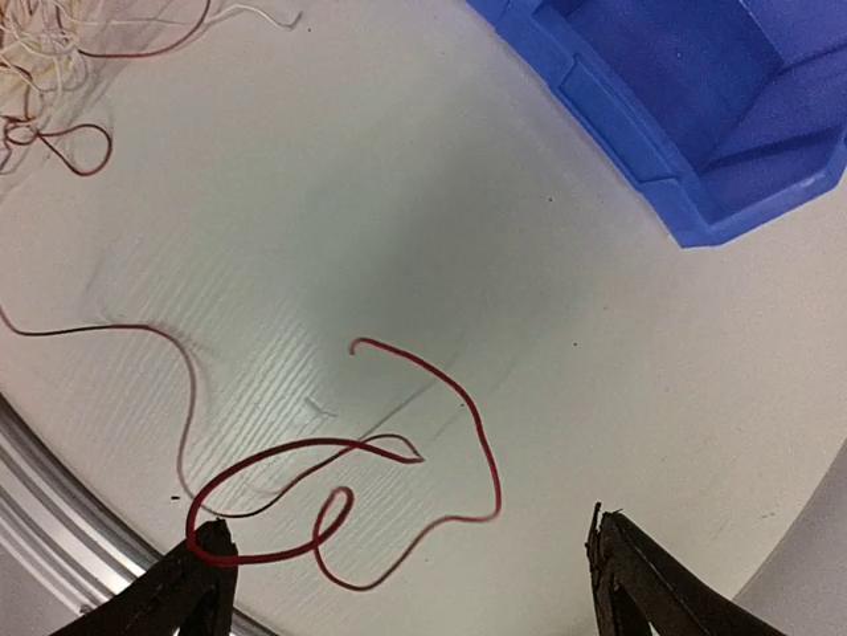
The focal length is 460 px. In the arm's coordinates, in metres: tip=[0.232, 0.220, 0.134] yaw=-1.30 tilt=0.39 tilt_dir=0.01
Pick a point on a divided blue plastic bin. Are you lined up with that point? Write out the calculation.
Divided blue plastic bin: at (712, 100)
Where the gripper would land: (382, 399)
Error right in the image: about 0.217 m
Error up in the image: about 0.183 m
Image right, in the arm's axes = (cos(yaw), sin(yaw)) = (cos(-1.30), sin(-1.30)) = (0.267, -0.964)
Image up, in the arm's axes = (-sin(yaw), cos(yaw)) = (0.964, 0.267)
Move = error right * image right + error up * image up = 0.217 * (0.267, -0.964) + 0.183 * (0.964, 0.267) = (0.234, -0.160) m
Target = tip + move = (0.232, 0.220) + (0.234, -0.160) = (0.466, 0.060) m
Distance to move = sqrt(0.234^2 + (-0.160)^2) = 0.283 m
Lined up (within 0.02 m)? 0.283 >= 0.02, so no
